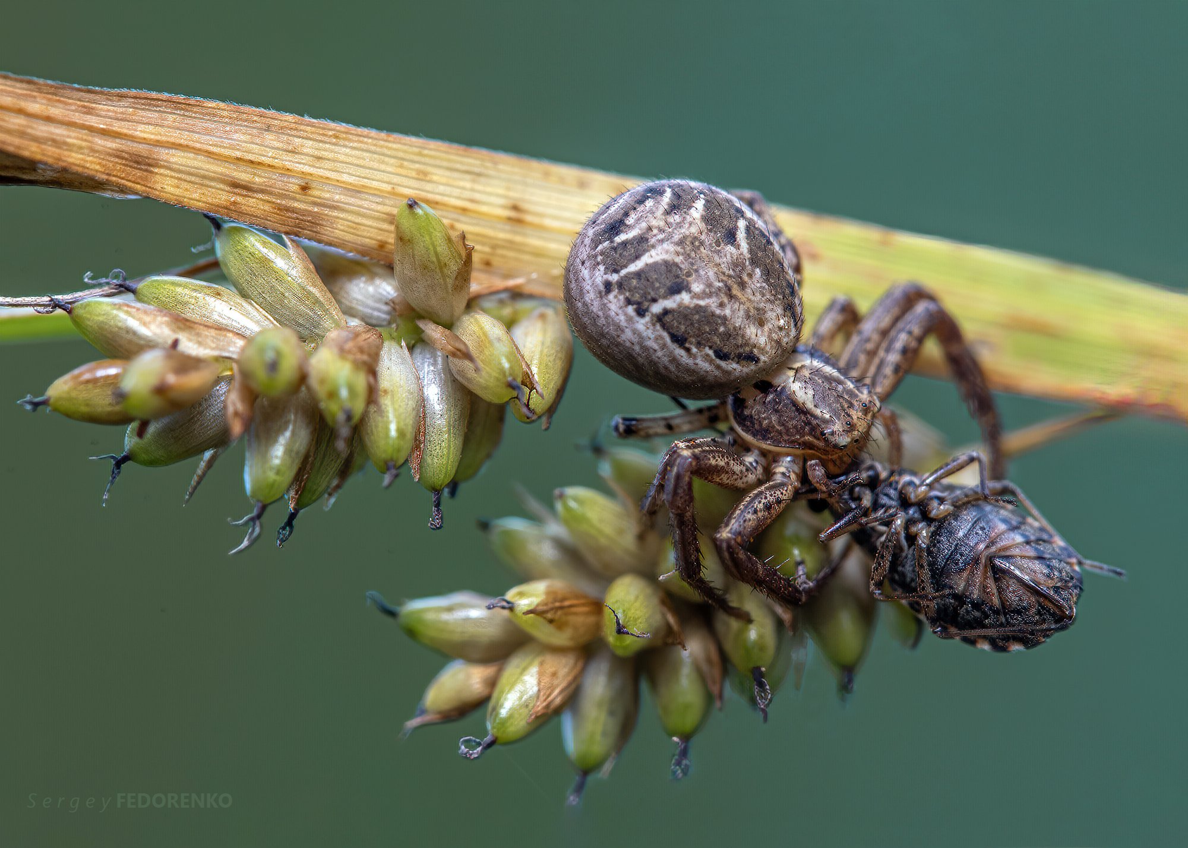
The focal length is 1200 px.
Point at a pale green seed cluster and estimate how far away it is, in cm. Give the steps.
Pixel: (316, 366)
Opposite edges: (26, 399), (568, 351)
Size in pixels = √((568 - 26)² + (399 - 351)²) = 544 px
Physical size ≈ 1.1 cm
Distance = focal length × physical size / size in pixels = 1200 × 1.1 / 544 = 2.4 cm
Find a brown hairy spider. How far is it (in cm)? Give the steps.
Pixel: (719, 337)
Opposite edges: (601, 209), (997, 476)
Size in pixels = √((997 - 601)² + (476 - 209)²) = 478 px
Physical size ≈ 1.1 cm
Distance = focal length × physical size / size in pixels = 1200 × 1.1 / 478 = 2.8 cm
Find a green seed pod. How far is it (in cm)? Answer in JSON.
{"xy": [438, 423], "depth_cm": 2.5}
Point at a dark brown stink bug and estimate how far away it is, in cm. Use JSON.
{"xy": [961, 553], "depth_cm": 2.8}
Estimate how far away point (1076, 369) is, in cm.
3.2
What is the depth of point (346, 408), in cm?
2.3
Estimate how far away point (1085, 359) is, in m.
0.032
